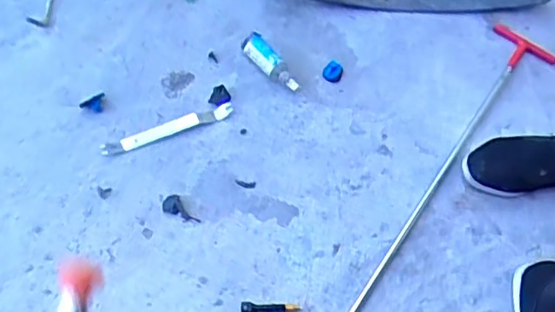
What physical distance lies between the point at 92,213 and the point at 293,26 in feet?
1.616

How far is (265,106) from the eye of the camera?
1034 mm

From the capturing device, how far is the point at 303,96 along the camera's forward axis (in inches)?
41.23

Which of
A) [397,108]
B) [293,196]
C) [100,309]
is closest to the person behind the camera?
[100,309]

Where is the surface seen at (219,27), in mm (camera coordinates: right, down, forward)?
(-110, -241, 1101)

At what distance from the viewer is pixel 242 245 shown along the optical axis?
931 mm

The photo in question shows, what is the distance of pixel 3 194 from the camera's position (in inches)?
35.36

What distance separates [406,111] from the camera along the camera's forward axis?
3.478 ft

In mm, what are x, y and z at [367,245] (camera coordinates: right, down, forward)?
(146, 144, 950)

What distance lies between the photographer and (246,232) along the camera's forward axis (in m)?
0.939

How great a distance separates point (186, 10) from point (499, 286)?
0.728 m

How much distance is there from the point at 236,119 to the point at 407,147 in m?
0.303

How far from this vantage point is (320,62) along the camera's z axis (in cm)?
109.0

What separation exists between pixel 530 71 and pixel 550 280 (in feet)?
1.641

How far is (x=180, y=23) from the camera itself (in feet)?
3.555

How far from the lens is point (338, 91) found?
1.082m

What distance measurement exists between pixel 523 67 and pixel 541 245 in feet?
1.339

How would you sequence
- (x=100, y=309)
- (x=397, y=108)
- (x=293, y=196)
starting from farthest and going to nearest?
(x=397, y=108) > (x=293, y=196) > (x=100, y=309)

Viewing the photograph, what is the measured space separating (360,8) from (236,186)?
473 millimetres

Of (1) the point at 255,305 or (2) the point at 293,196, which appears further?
(2) the point at 293,196

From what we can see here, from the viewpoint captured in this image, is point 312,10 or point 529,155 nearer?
point 529,155

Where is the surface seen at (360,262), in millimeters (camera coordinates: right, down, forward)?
(132, 169, 934)
